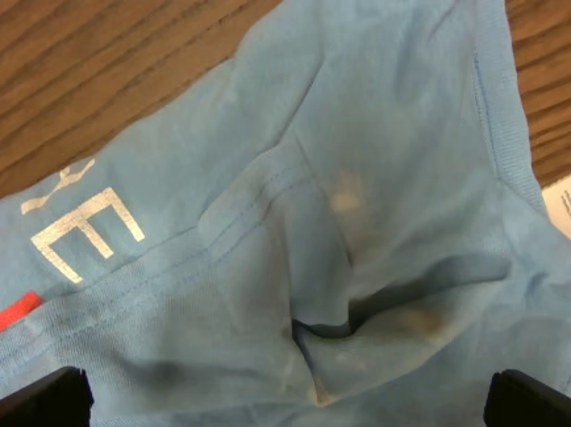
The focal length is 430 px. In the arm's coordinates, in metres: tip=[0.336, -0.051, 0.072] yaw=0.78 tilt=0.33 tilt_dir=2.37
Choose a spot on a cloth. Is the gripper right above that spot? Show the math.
Cloth: pixel (290, 268)
Going straight down, the gripper lands at: (289, 313)
Gap right in the picture ≈ -0.001 m
Gap up in the picture ≈ 0.016 m
Picture right, in the arm's axes = (cos(yaw), sin(yaw)) = (cos(0.78), sin(0.78)) = (0.711, 0.703)
Picture up, in the arm's axes = (-sin(yaw), cos(yaw)) = (-0.703, 0.711)
Move = gap right × picture right + gap up × picture up = -0.001 × (0.711, 0.703) + 0.016 × (-0.703, 0.711) = (-0.012, 0.011) m
Target = tip + move = (0.336, -0.051) + (-0.012, 0.011) = (0.324, -0.040) m
Length of the move = √((-0.012)² + 0.011²) = 0.016 m
Lined up (within 0.02 m)? 0.016 < 0.02, so yes
